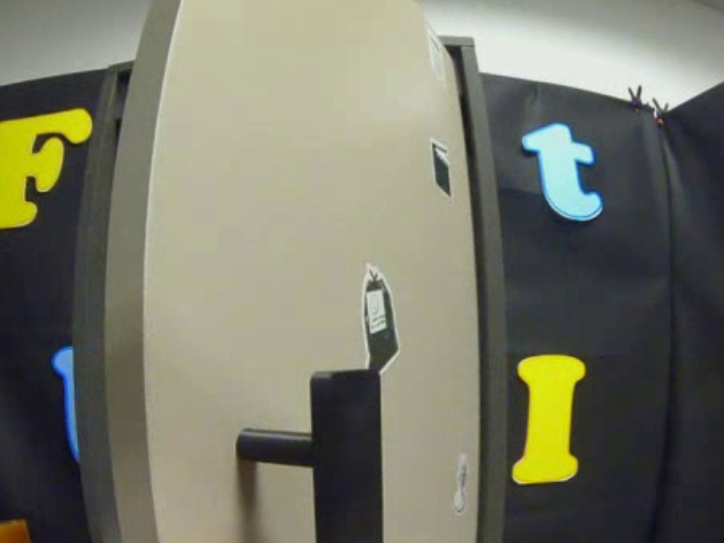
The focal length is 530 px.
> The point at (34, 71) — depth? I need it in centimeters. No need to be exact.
101 centimeters
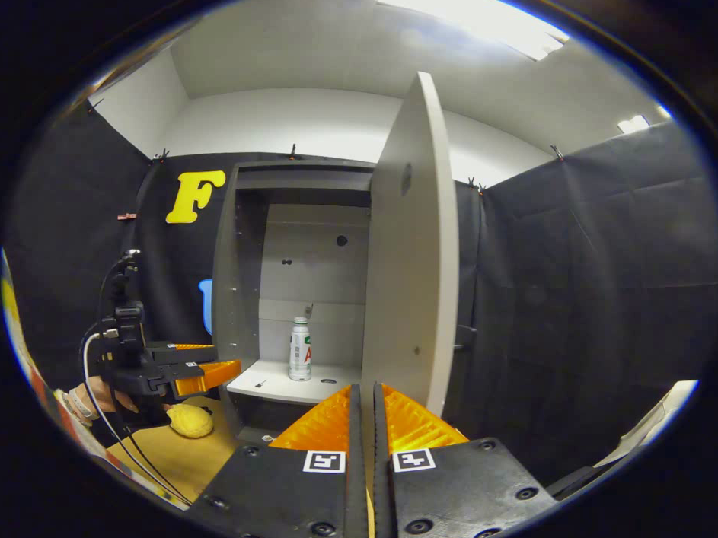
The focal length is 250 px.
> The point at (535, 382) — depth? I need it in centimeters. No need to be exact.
67 centimeters
